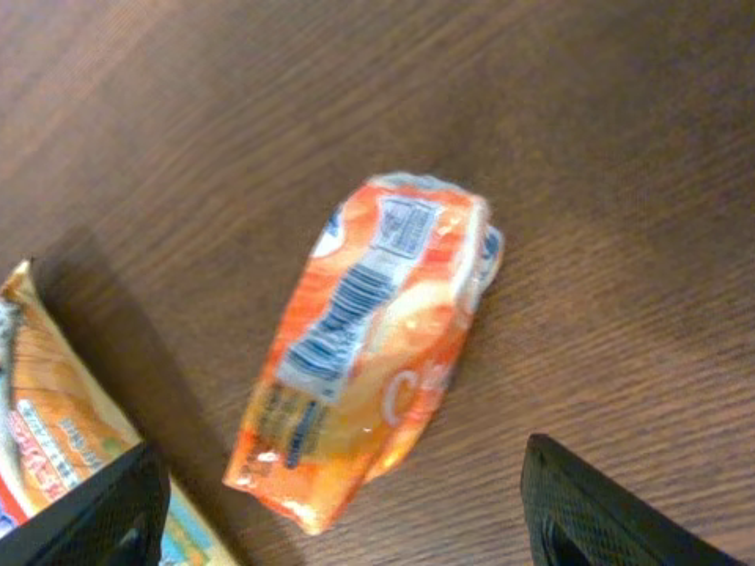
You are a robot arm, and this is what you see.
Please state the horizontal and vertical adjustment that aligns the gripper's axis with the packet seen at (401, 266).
Shift 1.1 cm to the right and 3.2 cm up.
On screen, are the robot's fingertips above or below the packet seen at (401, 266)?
In the frame, the robot's fingertips are below the packet seen at (401, 266).
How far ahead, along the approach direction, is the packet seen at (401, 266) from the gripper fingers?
2.0 cm from the fingertips.
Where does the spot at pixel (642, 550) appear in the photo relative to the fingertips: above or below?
In the photo, the spot at pixel (642, 550) is below the fingertips.
